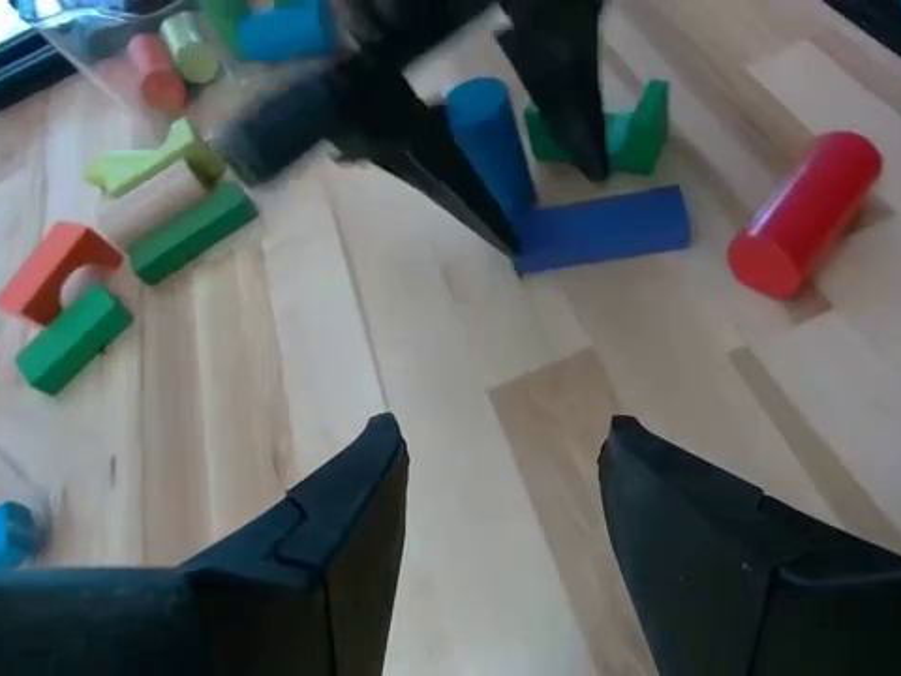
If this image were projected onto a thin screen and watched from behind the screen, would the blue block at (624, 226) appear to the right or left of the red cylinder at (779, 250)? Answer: right
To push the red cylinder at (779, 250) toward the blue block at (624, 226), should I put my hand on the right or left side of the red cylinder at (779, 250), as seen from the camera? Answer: right
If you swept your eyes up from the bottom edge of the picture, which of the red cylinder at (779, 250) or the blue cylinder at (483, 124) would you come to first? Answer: the red cylinder
